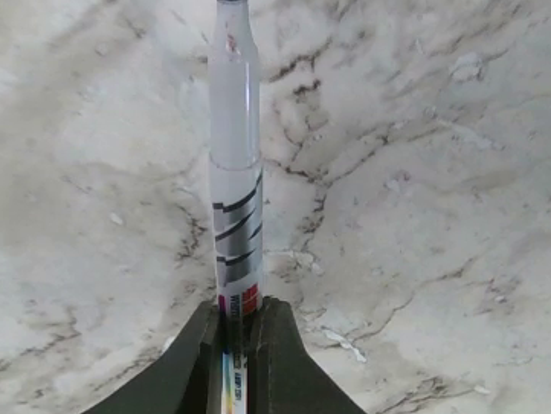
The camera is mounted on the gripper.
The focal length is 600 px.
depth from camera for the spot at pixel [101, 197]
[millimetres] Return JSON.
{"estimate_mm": 162}
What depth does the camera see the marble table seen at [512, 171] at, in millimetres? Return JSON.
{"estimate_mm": 158}
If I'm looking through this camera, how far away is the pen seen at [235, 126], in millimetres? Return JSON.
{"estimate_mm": 100}
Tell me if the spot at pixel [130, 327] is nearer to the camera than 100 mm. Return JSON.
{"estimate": false}
